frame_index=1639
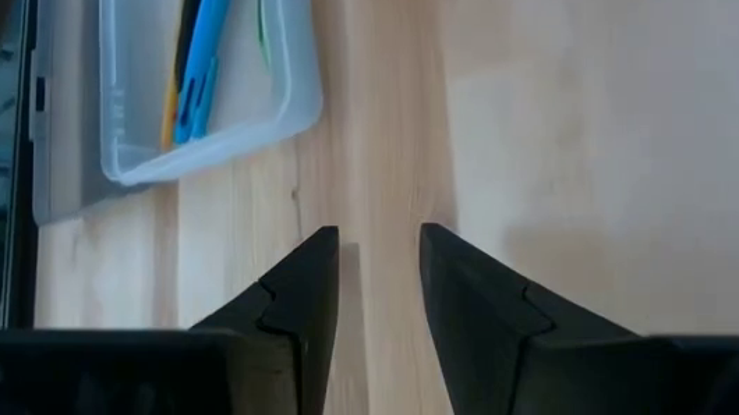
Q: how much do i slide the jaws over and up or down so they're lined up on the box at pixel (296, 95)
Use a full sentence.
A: Lining up the fingers on the box at pixel (296, 95) means moving them 2.8 centimetres to the left and 2.2 centimetres up.
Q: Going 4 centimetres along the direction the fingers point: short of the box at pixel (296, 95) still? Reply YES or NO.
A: YES
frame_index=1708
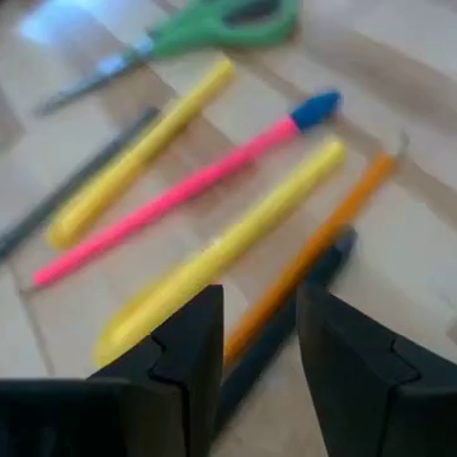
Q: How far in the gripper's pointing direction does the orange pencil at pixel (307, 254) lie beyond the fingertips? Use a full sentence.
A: The forward distance from the fingertips along the approach axis to the orange pencil at pixel (307, 254) is 5.3 centimetres.
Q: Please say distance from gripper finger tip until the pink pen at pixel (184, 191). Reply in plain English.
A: Distance from the fingertips to the pink pen at pixel (184, 191): 9.9 centimetres.
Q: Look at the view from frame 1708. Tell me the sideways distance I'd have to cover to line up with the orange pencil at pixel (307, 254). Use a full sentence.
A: The horizontal offset in the image from the tool tip to the orange pencil at pixel (307, 254) is 2.2 centimetres to the right.
